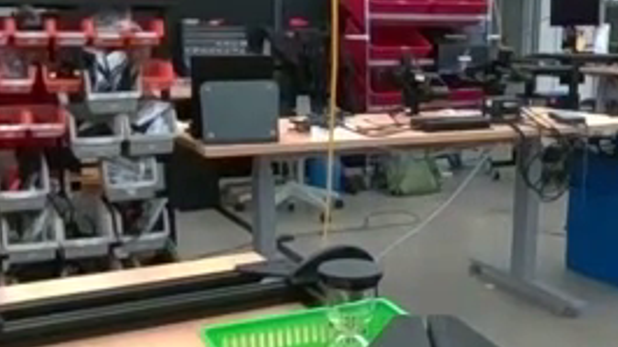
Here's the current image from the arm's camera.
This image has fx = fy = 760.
Is the point at (31,215) further back in the scene than the point at (299,85)?
[A] No
[B] Yes
=> A
Is the point at (213,224) set back farther from the camera than the point at (82,40)?
[A] Yes
[B] No
=> A
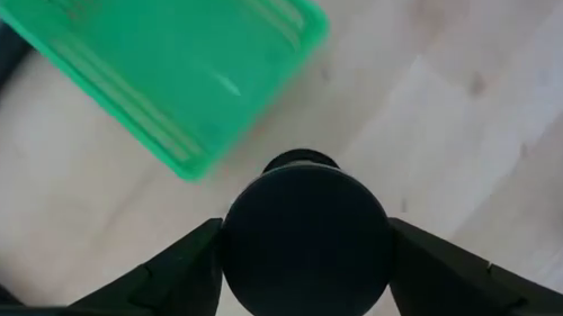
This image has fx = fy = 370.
Is the point at (507,290) further back in the scene than the point at (77,177)?
[A] Yes
[B] No
=> B
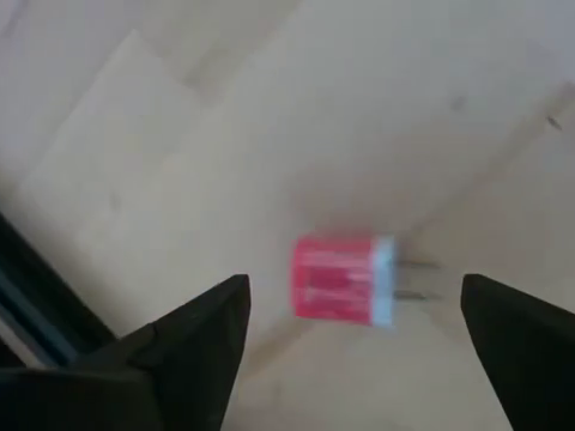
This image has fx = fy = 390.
Is the point at (41,64) further back in the scene than the point at (488,107)?
[A] Yes
[B] No
=> A
